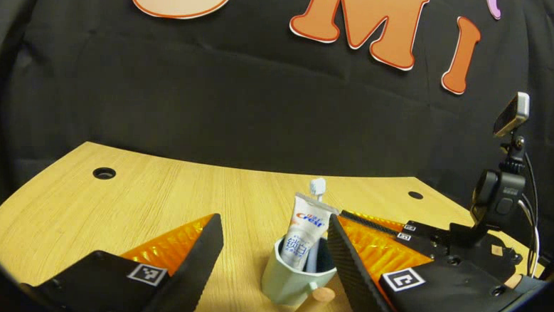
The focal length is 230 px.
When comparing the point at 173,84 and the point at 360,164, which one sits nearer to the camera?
the point at 173,84

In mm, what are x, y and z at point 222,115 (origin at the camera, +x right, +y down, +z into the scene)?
(-141, -116, 559)

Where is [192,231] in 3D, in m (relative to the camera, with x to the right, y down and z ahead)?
(-0.049, 0.052, 0.122)

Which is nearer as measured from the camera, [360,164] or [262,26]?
[262,26]

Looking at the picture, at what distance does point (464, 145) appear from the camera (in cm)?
69.6

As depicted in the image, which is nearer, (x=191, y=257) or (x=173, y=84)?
(x=191, y=257)

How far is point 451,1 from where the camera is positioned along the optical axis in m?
0.429

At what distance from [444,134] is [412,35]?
42.7cm

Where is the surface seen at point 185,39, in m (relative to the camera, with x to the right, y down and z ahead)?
(-0.222, -0.305, 0.444)

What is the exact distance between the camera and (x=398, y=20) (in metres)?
0.481

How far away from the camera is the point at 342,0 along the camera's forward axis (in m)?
0.432

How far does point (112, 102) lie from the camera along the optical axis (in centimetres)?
48.6

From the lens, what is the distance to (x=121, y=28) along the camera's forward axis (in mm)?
392

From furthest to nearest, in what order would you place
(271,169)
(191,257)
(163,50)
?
(271,169)
(163,50)
(191,257)

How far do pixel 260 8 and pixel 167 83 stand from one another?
1.027ft

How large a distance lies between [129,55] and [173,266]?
58.6cm

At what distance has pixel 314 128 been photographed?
0.621 meters

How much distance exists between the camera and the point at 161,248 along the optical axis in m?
0.098

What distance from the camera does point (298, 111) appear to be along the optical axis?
1.922 ft

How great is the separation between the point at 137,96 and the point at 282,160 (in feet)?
1.476

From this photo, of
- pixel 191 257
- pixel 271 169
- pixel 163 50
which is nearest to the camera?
pixel 191 257

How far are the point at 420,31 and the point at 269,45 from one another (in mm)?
491

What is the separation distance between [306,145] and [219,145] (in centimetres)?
24.2
